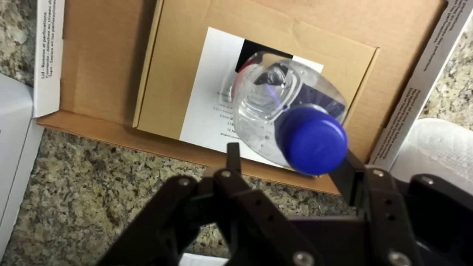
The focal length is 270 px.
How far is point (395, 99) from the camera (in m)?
0.34
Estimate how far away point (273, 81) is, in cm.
16.4
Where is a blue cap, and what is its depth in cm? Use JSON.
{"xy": [311, 136], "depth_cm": 12.2}
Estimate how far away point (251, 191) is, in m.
0.10
